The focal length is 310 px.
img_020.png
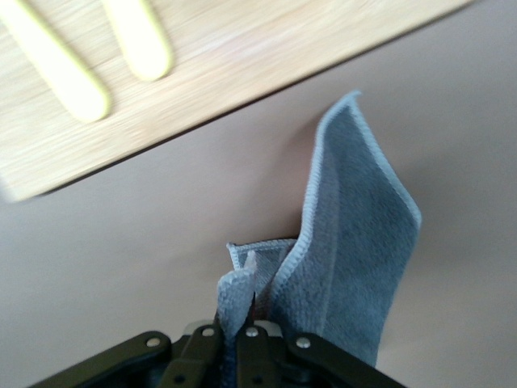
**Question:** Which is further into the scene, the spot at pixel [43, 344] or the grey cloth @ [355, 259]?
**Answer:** the spot at pixel [43, 344]

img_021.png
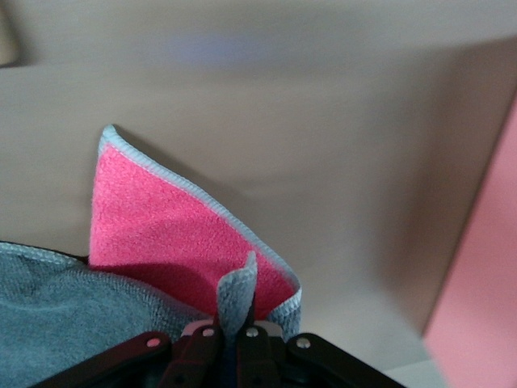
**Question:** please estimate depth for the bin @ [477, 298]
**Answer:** approximately 23.3 cm

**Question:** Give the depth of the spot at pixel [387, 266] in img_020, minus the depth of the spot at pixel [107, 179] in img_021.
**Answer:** 2.9 cm

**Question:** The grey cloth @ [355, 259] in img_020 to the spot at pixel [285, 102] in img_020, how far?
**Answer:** approximately 10.6 cm

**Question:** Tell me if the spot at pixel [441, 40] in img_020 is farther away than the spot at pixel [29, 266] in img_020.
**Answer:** nope

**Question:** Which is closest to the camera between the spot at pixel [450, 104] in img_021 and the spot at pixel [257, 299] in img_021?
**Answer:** the spot at pixel [257, 299] in img_021

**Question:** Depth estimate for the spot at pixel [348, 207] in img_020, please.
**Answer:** approximately 17.9 cm

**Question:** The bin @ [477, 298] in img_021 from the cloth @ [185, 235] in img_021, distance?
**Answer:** approximately 22.0 cm

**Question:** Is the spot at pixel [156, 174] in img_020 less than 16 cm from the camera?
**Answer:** nope

